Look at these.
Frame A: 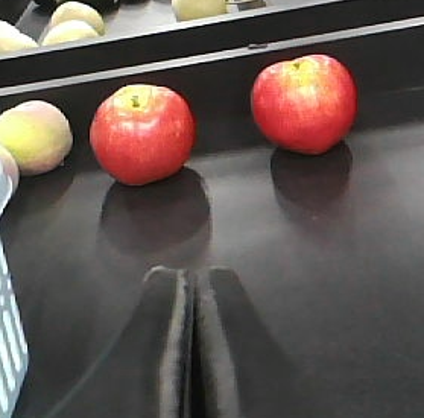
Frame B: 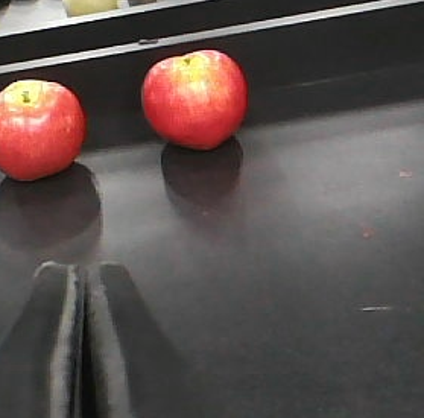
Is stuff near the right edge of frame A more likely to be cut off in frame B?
no
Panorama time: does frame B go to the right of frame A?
yes
